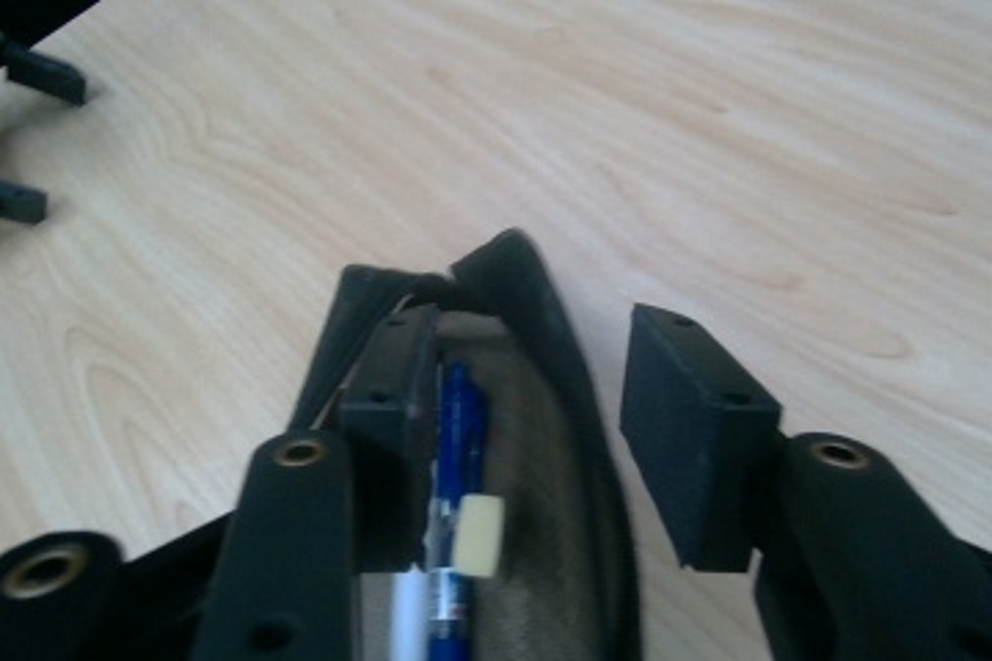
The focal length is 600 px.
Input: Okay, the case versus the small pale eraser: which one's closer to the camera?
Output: I'd say the small pale eraser.
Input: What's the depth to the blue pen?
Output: Around 0.208 m.
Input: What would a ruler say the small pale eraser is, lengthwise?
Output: I'd put the small pale eraser at 0.024 m.
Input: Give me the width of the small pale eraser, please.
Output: 0.014 m or so.
